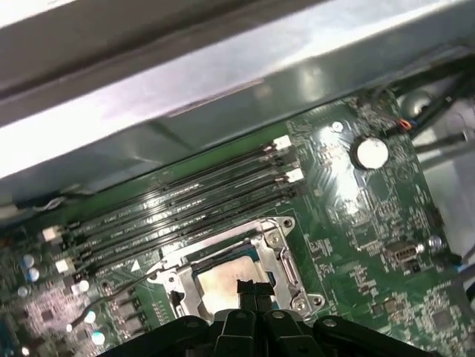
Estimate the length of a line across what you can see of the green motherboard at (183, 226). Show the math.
True size: about 28.0 cm
Opposite edges: (19, 226), (442, 226)
Apparent size = 442 - 19 = 423 px
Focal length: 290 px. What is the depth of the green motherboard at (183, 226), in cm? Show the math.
Depth = focal length * true size / apparent size = 290 * 28.0 / 423 = 19.2 cm
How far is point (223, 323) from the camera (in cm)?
11.2
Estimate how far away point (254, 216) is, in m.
0.192
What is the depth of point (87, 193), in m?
0.189
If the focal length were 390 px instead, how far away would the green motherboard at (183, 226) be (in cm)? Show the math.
Depth = focal length * true size / apparent size = 390 * 28.0 / 423 = 25.8 cm
